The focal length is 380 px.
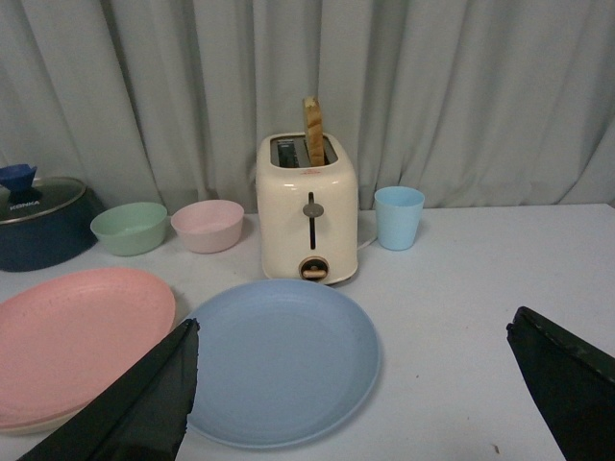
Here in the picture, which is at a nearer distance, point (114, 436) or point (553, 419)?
point (114, 436)

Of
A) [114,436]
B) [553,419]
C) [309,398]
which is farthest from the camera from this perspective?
[309,398]

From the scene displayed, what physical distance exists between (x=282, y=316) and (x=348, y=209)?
0.157 meters

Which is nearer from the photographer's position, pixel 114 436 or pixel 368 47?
pixel 114 436

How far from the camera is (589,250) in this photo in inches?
23.68

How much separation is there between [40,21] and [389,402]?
659 millimetres

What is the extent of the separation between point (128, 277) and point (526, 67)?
66.6 centimetres

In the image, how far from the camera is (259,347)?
0.435m

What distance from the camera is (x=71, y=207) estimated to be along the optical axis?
59.6cm

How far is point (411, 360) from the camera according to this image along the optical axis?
1.374 feet

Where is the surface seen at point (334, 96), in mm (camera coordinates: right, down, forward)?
(42, -216, 593)

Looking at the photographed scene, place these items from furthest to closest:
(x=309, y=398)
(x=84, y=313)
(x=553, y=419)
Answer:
(x=84, y=313), (x=309, y=398), (x=553, y=419)

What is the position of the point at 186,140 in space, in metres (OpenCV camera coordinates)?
(-0.202, -0.158, 0.636)

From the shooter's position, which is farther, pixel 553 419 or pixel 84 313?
pixel 84 313

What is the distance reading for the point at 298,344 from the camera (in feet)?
1.438

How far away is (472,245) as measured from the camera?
618 mm

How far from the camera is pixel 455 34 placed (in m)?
0.546

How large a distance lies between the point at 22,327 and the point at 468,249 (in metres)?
0.632

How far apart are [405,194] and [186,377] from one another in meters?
0.587

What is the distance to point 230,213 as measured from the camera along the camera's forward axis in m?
0.674

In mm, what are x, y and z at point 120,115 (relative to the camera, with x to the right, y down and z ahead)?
(-300, -191, 608)

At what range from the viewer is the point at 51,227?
22.48 inches

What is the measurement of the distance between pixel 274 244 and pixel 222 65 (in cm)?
29.0
